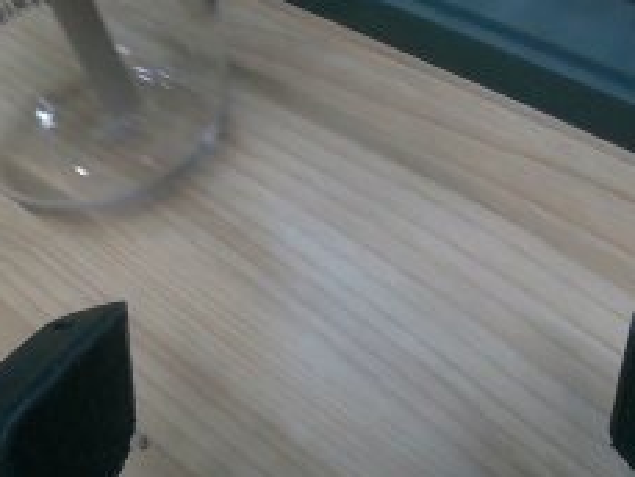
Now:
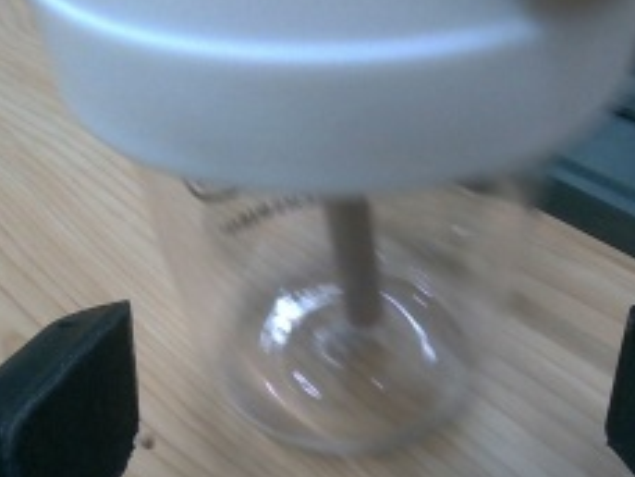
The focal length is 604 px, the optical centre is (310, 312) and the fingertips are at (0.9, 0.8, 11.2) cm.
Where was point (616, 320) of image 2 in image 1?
[365, 96]
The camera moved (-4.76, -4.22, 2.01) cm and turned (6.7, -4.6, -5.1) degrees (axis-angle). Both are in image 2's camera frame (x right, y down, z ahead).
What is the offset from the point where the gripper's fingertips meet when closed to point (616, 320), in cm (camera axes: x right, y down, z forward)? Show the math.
Match in image 1: (365, 96)
Lens distortion: small
Without the rotation = (365, 96) rotated by (-6.7, 4.6, 5.1) degrees = (427, 178)
Shift in x = 427 - 616 = -189 px
Pixels from centre = 427 - 310 = 117 px
Depth = (focal length × move right - pixels from centre × move ahead) / shift = (604 × (-4.76) - 117 × 2.01) / (-189) = (-2875.04 - 235.17) / (-189) = -3110.21 / (-189) = 16.5 cm
Right of the camera = (x - centre x) × depth / focal length = (616 - 310) × 16.5 / 604 = 8.4 cm
Down from the camera = (y - centre y) × depth / focal length = (320 - 312) × 16.5 / 604 = 0.2 cm
From the fingertips = (right, down, depth) - fingertips = (8.4, 0.2, 16.5) - (0.9, 0.8, 11.2) = (7.5, -0.6, 5.3) cm
Would closing now pinch that exact spot? no
